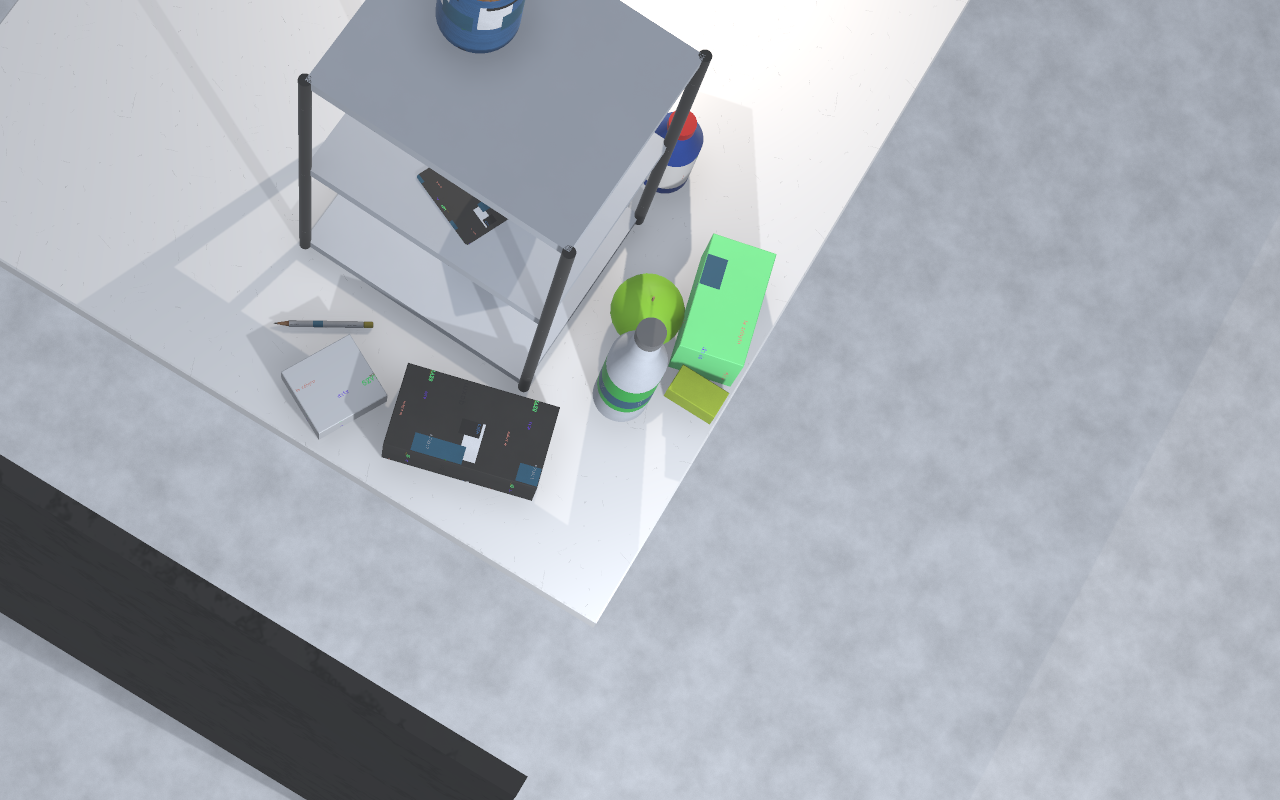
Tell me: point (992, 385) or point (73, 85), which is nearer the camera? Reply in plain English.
Point (73, 85) is closer.

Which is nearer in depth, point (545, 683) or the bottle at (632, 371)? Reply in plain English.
The closer one is the bottle at (632, 371).

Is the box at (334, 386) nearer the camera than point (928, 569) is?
yes

